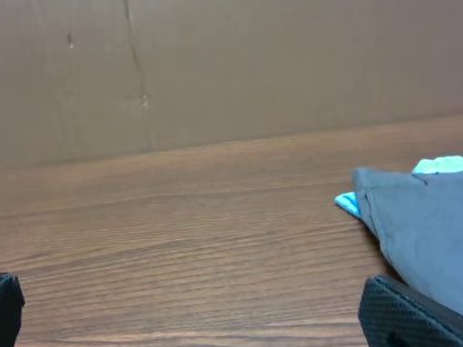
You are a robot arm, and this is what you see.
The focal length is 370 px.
How far away does the grey garment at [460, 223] sit from the point where this was shot?
1: 84 cm
2: 31 cm
3: 137 cm
4: 51 cm
2

State whether the grey garment appears left or right of the gripper.
1: left
2: right
2

